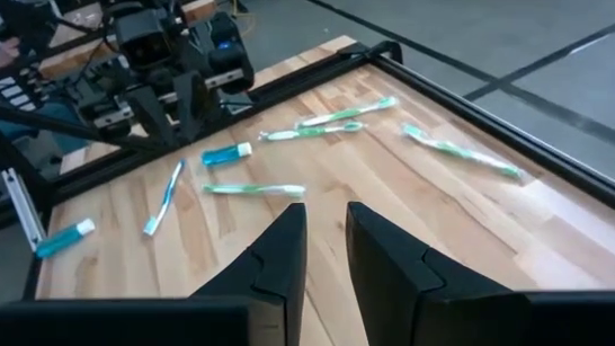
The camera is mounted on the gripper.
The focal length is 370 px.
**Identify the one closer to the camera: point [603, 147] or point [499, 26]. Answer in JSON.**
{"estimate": "point [603, 147]"}

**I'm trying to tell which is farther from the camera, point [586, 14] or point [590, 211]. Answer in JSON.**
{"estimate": "point [586, 14]"}

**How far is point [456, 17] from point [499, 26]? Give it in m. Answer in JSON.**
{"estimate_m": 0.38}

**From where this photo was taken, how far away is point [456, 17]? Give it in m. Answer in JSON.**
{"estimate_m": 2.91}

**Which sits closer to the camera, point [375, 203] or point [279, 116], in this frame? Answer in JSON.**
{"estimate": "point [375, 203]"}

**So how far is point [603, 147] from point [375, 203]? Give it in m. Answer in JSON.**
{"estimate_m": 1.70}

